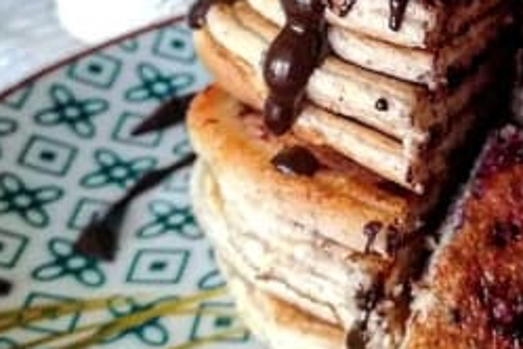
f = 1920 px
From the lens, the pancake at (x=347, y=133) is about 0.270 m away.
